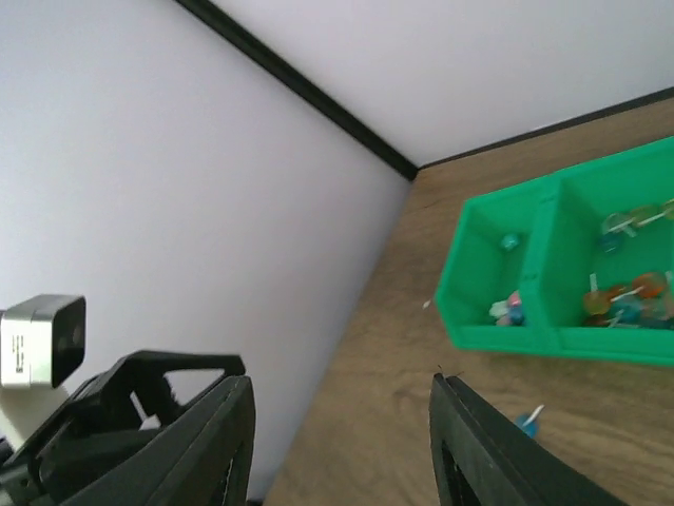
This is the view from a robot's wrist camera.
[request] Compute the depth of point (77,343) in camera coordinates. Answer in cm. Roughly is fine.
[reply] 24 cm
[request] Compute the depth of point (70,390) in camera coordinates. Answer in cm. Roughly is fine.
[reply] 61 cm
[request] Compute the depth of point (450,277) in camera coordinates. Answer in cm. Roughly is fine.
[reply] 49 cm
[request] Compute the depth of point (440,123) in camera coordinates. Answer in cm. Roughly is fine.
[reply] 74 cm
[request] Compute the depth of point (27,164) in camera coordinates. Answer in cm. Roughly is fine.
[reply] 60 cm
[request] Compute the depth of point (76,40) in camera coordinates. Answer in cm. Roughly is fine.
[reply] 63 cm
